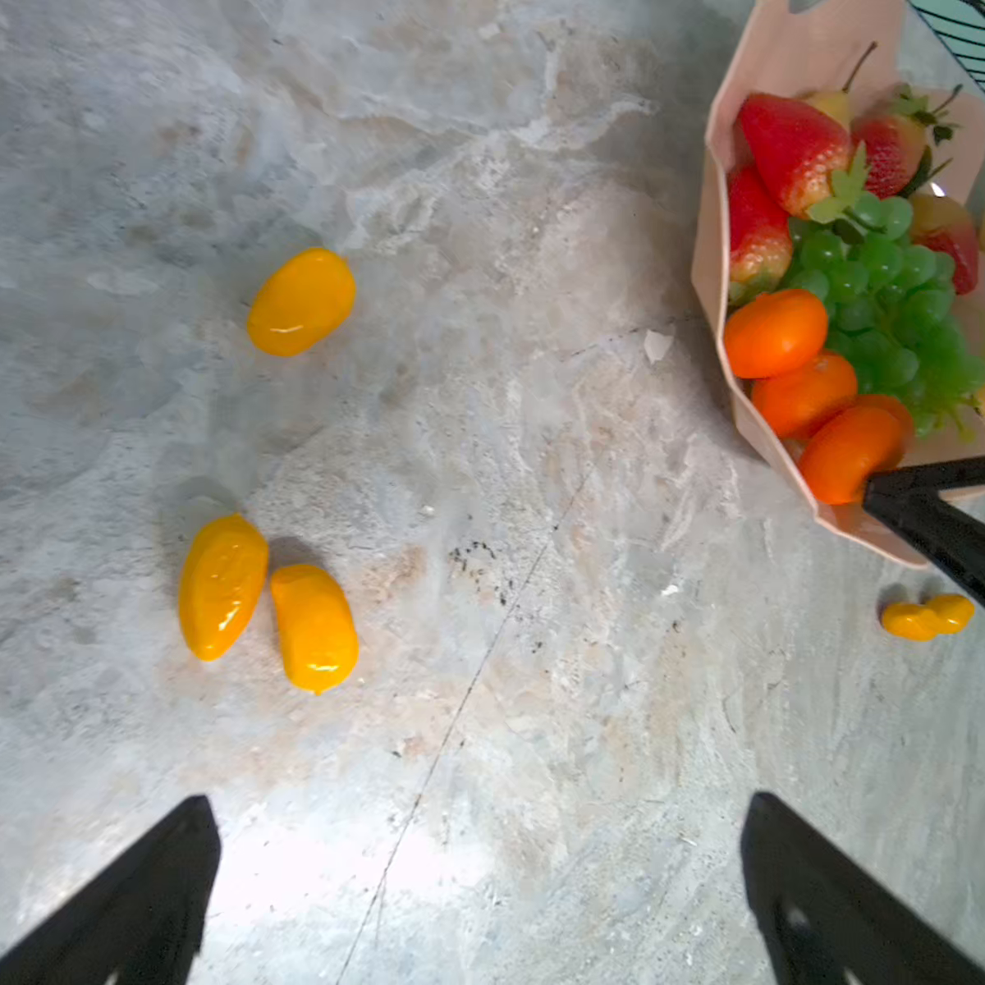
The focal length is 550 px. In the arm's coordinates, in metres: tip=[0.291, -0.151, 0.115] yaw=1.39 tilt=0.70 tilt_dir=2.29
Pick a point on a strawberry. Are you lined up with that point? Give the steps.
Strawberry: at (758, 223)
Going straight down, the gripper lands at: (336, 694)
Offset right in the image ≈ 0.179 m
Offset up in the image ≈ 0.179 m
Image right, in the arm's axes = (cos(yaw), sin(yaw)) = (cos(1.39), sin(1.39)) = (0.180, 0.984)
Image up, in the arm's axes = (-sin(yaw), cos(yaw)) = (-0.984, 0.180)
Move = offset right × image right + offset up × image up = 0.179 × (0.180, 0.984) + 0.179 × (-0.984, 0.180) = (-0.144, 0.208) m
Target = tip + move = (0.291, -0.151) + (-0.144, 0.208) = (0.147, 0.057) m
Distance to move = √((-0.144)² + 0.208²) = 0.253 m
Lined up (within 0.02 m)? 0.253 ≥ 0.02, so no
